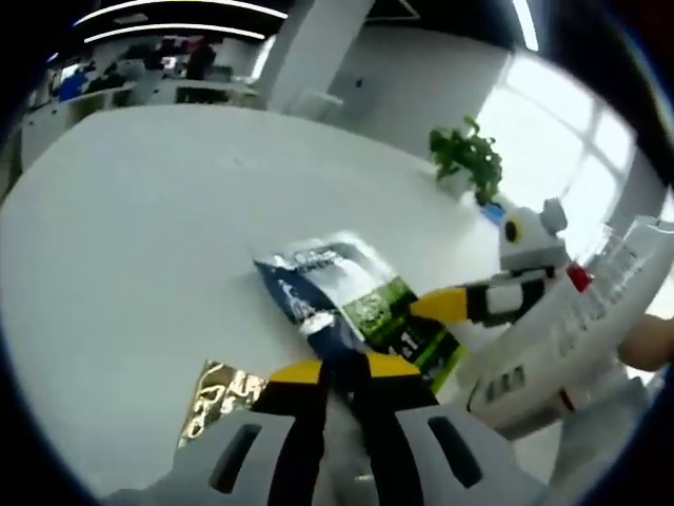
1. Estimate the real-world distance between the point at (291, 146) and the point at (376, 339). Answer in a sentence.
The straight-line distance between the point at (291, 146) and the point at (376, 339) is 43.2 cm.
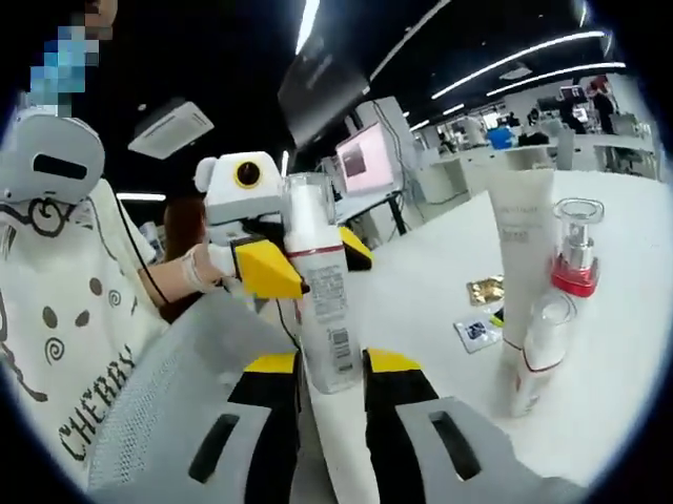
2. Estimate the real-world distance between the point at (219, 176) and the point at (510, 184). Answer in a sentence.
The straight-line distance between the point at (219, 176) and the point at (510, 184) is 23.2 cm.
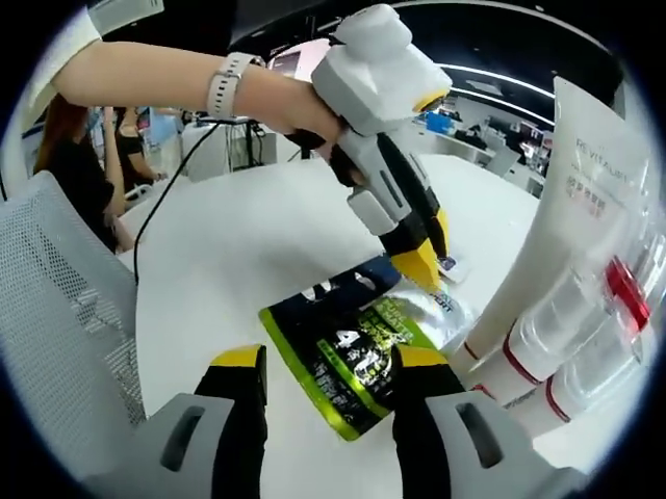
3. Estimate the real-world distance between the point at (418, 138) and the point at (191, 289). Answer in a sentence.
The straight-line distance between the point at (418, 138) and the point at (191, 289) is 272.9 cm.
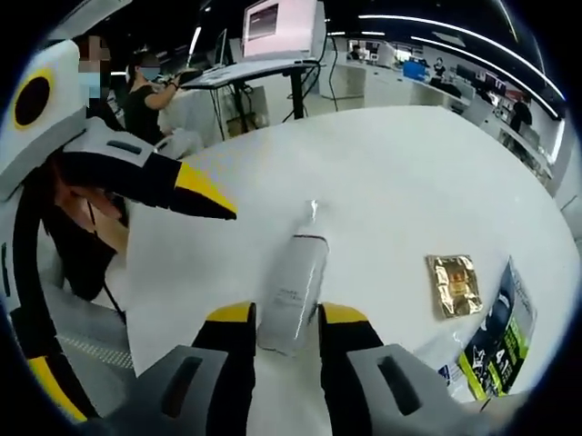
4. Estimate the real-world distance between the point at (138, 244) and the point at (257, 281). Answer in a sentence.
The straight-line distance between the point at (138, 244) and the point at (257, 281) is 16.5 cm.
